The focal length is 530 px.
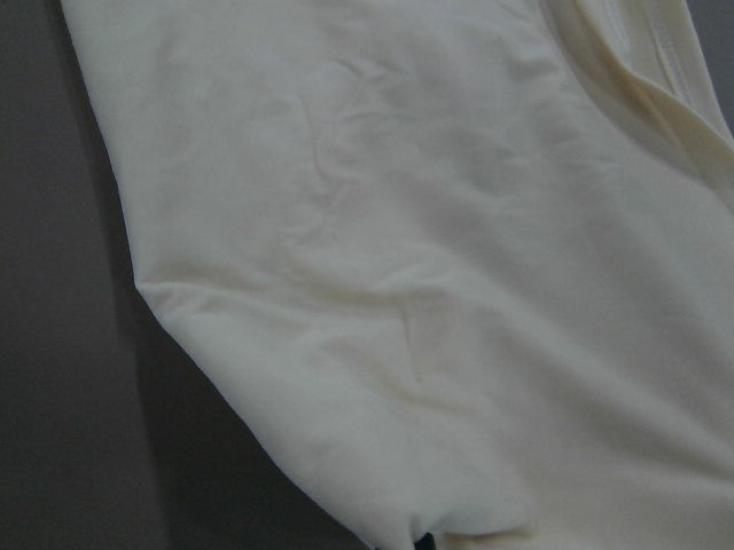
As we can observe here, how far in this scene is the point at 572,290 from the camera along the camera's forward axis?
25.9cm

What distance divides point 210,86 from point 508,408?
193 millimetres

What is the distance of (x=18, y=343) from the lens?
0.196 meters

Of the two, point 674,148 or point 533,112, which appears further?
point 674,148

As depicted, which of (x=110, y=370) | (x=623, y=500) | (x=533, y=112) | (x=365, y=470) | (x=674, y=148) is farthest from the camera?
(x=674, y=148)

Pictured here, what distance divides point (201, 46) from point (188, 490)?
0.185 metres

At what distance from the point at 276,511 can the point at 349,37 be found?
212mm

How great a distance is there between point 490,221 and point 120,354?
17.0 cm

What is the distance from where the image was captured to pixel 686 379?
268 millimetres

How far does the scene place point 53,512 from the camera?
19.3cm

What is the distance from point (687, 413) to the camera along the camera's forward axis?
0.263 m

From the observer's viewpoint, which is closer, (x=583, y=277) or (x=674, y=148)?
(x=583, y=277)

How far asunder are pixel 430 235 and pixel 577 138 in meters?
0.097

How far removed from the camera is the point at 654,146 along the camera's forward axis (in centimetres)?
28.8

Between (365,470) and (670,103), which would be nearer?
(365,470)

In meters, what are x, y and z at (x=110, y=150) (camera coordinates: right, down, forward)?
(-0.103, -0.051, 0.215)

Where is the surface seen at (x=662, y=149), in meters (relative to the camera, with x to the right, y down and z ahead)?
(0.160, -0.070, 0.289)

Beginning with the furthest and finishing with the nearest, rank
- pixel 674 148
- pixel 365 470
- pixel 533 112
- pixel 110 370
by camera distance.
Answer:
pixel 674 148 → pixel 533 112 → pixel 110 370 → pixel 365 470

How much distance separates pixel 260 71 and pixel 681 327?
241 mm

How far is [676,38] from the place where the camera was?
11.85 inches

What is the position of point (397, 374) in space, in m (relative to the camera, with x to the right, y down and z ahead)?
(0.013, 0.041, 0.225)

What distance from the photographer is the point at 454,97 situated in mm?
258

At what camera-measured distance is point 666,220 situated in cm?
28.1
